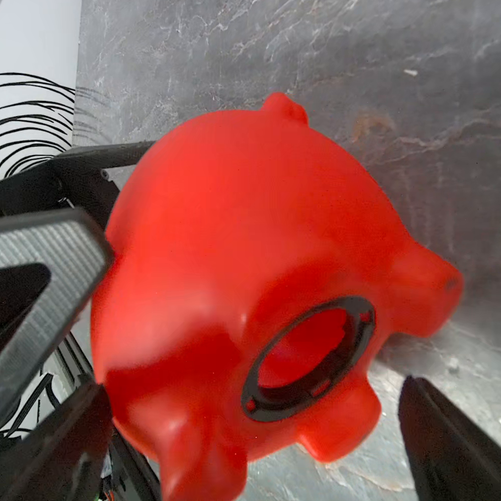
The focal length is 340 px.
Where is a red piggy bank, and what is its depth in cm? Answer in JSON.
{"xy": [266, 278], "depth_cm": 7.6}
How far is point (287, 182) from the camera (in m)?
0.086
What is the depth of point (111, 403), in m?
0.089
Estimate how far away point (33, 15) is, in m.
0.499
